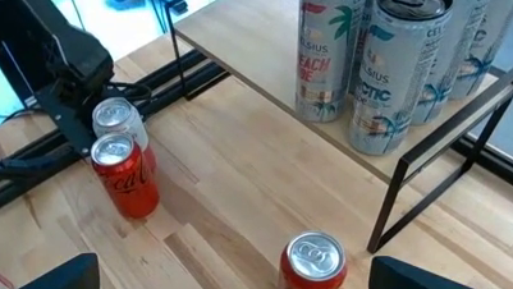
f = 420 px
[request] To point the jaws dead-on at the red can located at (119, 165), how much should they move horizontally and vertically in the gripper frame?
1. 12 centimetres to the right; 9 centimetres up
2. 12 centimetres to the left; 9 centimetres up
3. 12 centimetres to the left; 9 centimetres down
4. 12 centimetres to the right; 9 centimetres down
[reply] 3
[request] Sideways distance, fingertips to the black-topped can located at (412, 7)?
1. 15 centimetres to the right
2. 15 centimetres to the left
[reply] 1
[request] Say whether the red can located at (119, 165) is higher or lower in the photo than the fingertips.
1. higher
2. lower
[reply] 1
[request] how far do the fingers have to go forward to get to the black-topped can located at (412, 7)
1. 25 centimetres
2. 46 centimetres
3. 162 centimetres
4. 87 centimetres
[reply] 1
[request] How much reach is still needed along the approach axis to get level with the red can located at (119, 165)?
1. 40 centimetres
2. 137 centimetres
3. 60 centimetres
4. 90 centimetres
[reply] 1
